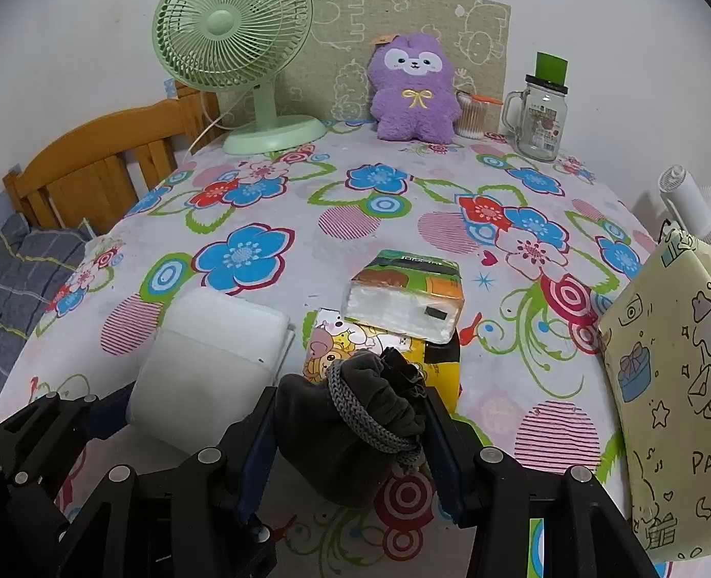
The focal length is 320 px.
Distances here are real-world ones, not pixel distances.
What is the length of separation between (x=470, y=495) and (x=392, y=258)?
0.455 ft

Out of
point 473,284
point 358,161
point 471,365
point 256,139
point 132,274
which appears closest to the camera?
point 471,365

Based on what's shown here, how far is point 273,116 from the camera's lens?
447 millimetres

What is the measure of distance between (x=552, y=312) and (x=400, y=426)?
0.163 m

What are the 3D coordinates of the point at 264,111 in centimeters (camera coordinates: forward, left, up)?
(43.6, 14.3, 28.9)

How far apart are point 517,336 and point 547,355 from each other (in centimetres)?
2.4

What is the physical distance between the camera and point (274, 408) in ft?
0.329

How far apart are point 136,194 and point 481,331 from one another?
2.827 ft

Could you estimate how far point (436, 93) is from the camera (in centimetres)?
40.0

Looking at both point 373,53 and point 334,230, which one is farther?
point 373,53

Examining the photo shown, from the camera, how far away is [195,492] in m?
0.057

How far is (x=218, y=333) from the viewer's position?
152mm

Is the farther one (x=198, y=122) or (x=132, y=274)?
(x=198, y=122)

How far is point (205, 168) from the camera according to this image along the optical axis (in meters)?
0.400

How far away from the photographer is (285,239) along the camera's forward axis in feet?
0.831

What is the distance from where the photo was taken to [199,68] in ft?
0.986

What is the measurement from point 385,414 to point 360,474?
2.6cm

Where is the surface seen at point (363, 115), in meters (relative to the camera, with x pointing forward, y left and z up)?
(0.547, -0.017, 0.338)

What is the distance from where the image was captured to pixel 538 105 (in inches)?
14.57

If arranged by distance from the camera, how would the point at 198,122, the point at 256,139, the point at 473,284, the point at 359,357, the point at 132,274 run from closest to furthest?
1. the point at 359,357
2. the point at 473,284
3. the point at 132,274
4. the point at 256,139
5. the point at 198,122

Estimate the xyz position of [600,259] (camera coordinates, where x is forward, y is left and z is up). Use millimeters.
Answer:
(238, -237, 35)

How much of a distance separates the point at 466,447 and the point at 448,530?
6.4 centimetres
